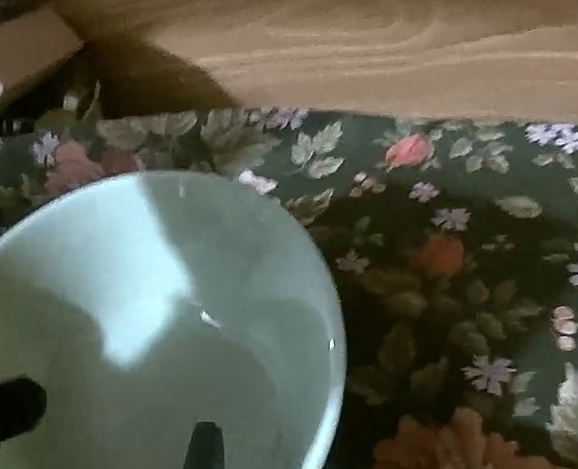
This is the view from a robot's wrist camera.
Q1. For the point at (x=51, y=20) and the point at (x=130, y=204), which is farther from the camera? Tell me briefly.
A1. The point at (x=51, y=20) lies farther out.

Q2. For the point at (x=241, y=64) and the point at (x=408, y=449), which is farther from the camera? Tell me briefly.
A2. The point at (x=241, y=64) lies farther out.

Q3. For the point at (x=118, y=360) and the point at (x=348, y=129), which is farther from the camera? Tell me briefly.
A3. The point at (x=348, y=129) lies farther out.

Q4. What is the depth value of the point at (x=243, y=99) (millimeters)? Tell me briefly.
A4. Approximately 292 millimeters.

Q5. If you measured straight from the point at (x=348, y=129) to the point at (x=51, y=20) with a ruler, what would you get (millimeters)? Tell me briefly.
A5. 173 millimeters or so.

